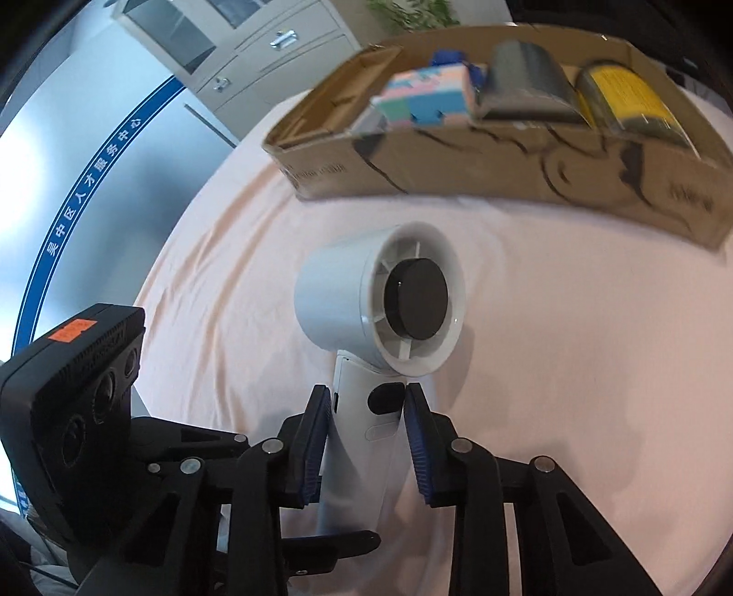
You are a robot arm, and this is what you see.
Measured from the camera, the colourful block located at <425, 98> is 15.6 centimeters away.
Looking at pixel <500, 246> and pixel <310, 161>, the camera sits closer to pixel <500, 246>.
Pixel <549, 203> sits 18.6 centimeters from the camera.
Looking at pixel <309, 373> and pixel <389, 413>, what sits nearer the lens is pixel <389, 413>.
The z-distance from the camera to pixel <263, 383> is 23.7 centimeters.
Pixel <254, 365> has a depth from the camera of 25.0 centimeters.
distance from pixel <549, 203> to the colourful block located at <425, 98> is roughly 13.0 centimeters
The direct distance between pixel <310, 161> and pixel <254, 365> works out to 20.9 centimeters.
